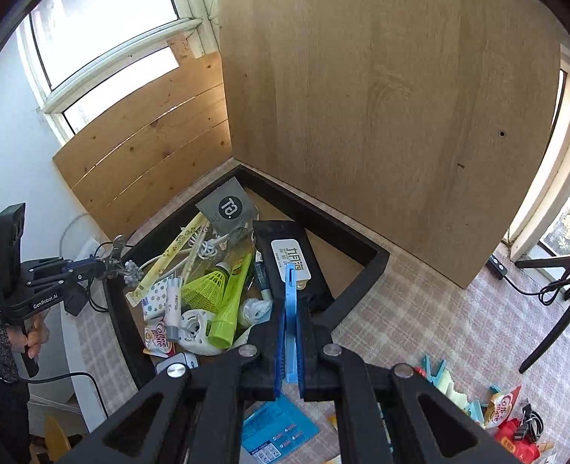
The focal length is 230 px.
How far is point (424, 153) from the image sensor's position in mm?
219

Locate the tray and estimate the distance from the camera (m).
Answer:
(342, 226), 0.299 m

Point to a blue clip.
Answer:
[291,294]

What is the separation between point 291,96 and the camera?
1.054 ft

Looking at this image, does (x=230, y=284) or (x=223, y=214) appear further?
(x=223, y=214)

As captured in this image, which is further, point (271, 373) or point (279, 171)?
point (279, 171)

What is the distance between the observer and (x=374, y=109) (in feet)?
0.782

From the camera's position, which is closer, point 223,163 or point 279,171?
point 279,171

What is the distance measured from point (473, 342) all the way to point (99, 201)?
0.709 m

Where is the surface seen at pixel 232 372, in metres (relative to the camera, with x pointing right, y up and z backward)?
(-0.017, -0.044, -0.063)

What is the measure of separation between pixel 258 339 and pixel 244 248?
0.279 metres

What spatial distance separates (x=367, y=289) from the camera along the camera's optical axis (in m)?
0.272

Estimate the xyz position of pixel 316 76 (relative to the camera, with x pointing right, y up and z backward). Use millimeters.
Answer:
(42, 215, -268)

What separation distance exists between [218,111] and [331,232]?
40.9 cm

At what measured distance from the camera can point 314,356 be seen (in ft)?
0.238

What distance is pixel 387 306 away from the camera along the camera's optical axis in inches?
10.42

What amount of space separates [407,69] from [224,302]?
340 mm

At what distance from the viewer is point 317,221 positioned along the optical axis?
333 mm

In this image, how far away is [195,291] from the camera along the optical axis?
26.4 centimetres
